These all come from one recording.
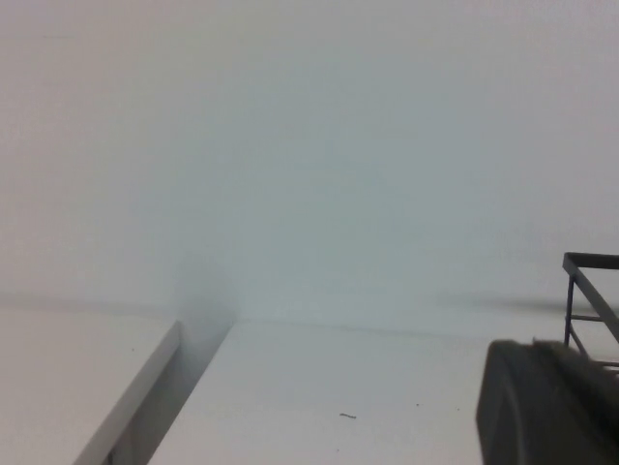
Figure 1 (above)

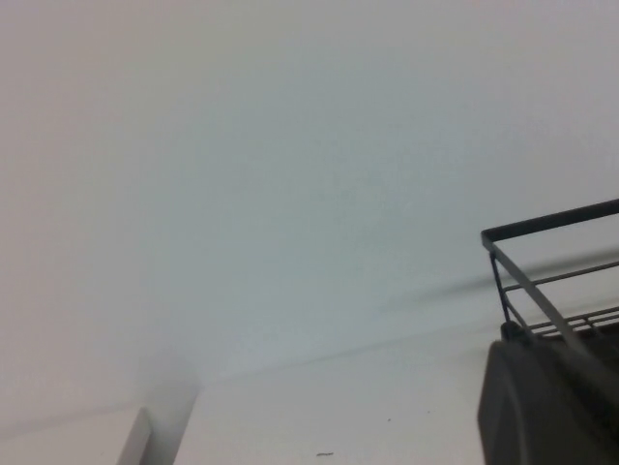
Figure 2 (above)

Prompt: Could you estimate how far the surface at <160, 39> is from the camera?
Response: about 50.5 centimeters

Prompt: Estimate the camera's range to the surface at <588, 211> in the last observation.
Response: about 47.9 centimeters

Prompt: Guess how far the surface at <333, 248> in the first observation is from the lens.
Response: about 59.2 centimeters

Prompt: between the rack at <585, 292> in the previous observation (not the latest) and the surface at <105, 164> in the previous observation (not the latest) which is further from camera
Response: the surface at <105, 164> in the previous observation (not the latest)

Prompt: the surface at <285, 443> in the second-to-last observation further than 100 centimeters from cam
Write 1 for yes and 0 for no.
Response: 0

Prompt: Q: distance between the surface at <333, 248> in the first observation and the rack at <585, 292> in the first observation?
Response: about 24.0 centimeters

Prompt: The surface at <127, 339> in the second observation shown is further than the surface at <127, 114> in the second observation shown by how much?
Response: about 8.3 centimeters

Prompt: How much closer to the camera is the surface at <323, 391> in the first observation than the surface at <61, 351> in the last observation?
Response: 9.8 centimeters

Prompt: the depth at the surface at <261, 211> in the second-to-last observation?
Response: about 59.0 centimeters

